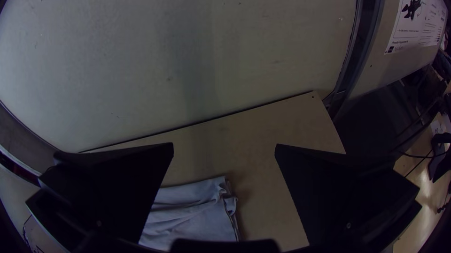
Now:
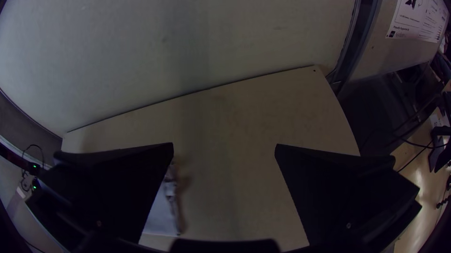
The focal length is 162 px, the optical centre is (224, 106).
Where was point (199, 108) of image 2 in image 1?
[206, 137]
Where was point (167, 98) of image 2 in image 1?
[175, 126]
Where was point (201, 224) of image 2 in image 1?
[210, 239]
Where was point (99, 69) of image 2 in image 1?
[110, 102]
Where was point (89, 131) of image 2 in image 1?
hidden
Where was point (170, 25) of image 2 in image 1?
[175, 66]
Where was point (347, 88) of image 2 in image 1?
[347, 105]
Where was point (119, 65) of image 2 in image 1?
[129, 99]
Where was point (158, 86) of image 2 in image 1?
[167, 116]
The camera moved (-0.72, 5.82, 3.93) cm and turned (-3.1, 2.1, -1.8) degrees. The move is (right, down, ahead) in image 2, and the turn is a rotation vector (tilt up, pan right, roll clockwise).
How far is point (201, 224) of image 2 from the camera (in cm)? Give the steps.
Match in image 1: (210, 239)
Lens distortion: too large to triangulate
Estimated depth ≈ 28.0 cm
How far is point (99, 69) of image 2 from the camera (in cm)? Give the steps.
Match in image 1: (110, 102)
Lens distortion: too large to triangulate
Estimated depth ≈ 34.0 cm
